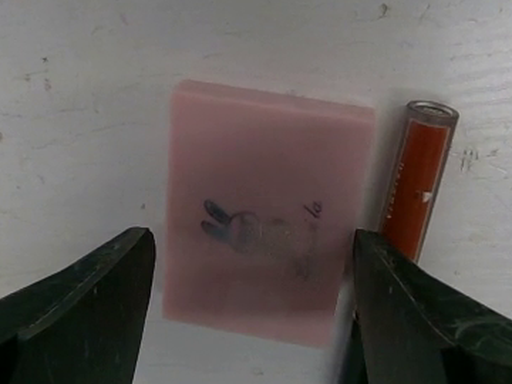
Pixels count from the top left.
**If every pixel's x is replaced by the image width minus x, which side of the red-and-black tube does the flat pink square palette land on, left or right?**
Right

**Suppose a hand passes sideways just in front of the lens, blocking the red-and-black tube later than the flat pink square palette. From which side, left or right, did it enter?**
Left

